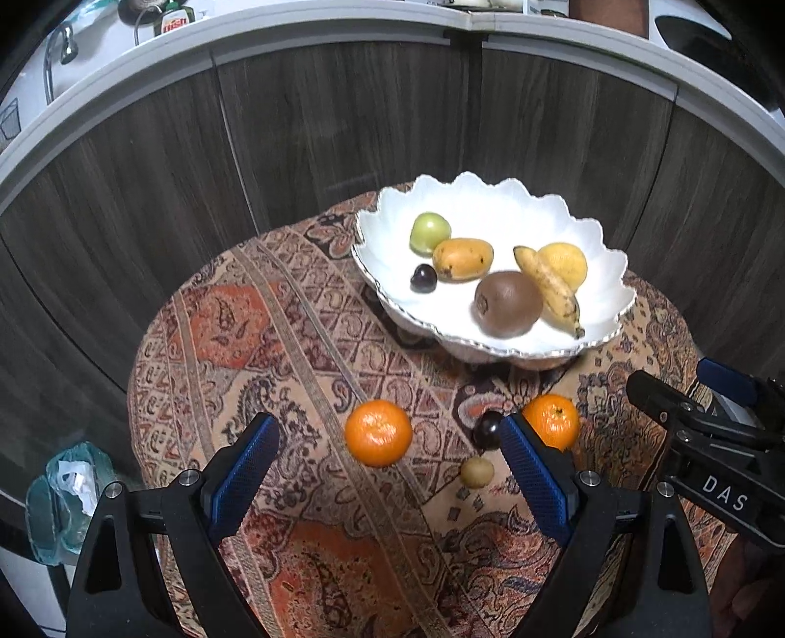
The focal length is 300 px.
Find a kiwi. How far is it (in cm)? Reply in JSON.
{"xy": [508, 303], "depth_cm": 23.2}
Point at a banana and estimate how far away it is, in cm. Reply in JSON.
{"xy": [549, 287], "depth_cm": 24.5}
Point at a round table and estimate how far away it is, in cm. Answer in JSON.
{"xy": [235, 343], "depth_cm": 26.9}
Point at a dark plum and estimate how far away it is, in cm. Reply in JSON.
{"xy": [486, 430], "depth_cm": 19.6}
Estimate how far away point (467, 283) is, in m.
0.30
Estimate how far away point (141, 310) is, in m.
0.37
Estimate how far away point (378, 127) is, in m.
0.42
